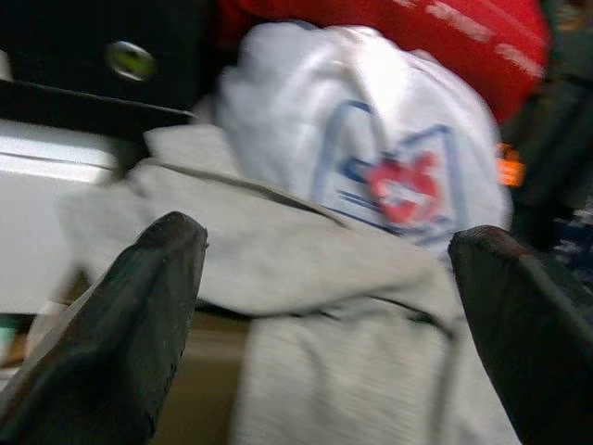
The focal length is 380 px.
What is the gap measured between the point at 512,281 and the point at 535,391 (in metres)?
0.020

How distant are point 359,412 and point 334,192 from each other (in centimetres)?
17.1

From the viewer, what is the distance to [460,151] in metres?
0.340

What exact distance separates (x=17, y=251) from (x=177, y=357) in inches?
12.08

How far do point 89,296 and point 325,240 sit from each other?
20.0 centimetres

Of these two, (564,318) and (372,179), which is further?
(372,179)

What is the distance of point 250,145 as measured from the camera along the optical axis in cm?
31.7

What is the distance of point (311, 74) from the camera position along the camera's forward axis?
0.321 metres

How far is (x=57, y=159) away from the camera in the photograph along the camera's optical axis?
0.293 m

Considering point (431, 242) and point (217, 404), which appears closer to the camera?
point (217, 404)

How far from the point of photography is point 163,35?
26.4 cm

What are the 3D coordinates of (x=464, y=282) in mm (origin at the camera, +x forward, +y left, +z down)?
(96, -42, 16)

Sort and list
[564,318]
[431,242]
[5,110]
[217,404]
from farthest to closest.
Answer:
1. [431,242]
2. [5,110]
3. [217,404]
4. [564,318]

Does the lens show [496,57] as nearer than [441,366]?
No

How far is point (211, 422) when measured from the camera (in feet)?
0.718

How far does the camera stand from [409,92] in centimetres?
31.3

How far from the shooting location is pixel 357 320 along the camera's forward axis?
0.242 metres

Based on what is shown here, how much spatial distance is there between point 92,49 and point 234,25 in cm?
18.1

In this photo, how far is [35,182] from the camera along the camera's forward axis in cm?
28.5

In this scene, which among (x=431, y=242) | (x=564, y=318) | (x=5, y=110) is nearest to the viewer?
(x=564, y=318)

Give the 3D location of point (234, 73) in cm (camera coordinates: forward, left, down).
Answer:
(38.9, 6.7, -15.0)

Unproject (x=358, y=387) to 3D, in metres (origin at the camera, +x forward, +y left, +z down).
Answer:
(0.215, -0.034, 0.098)

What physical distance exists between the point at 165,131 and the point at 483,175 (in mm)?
287
